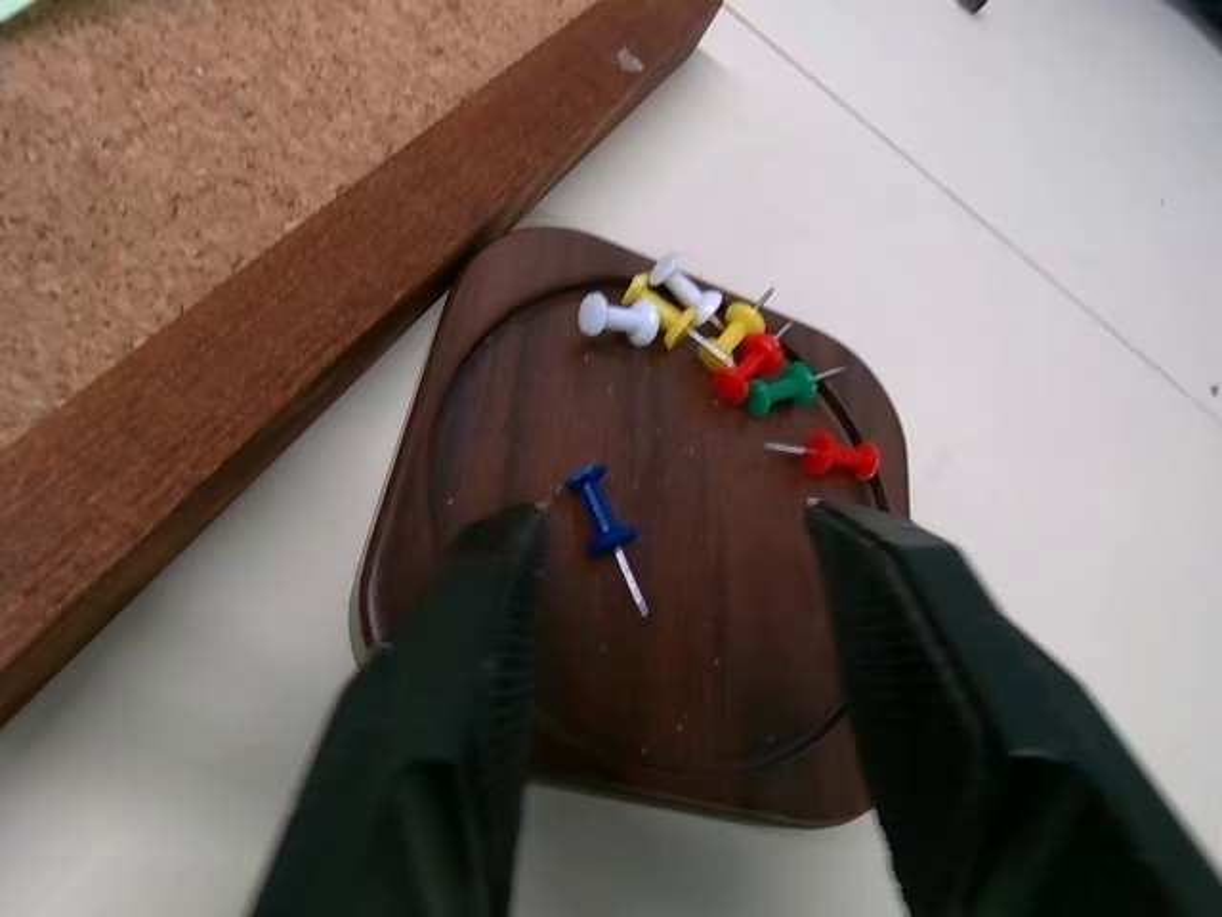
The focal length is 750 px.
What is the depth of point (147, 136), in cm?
10.6
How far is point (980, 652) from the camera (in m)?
0.065
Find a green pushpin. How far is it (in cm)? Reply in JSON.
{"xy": [795, 386], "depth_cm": 14.2}
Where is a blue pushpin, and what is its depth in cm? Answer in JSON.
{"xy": [613, 535], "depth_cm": 11.5}
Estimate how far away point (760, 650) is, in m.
0.122
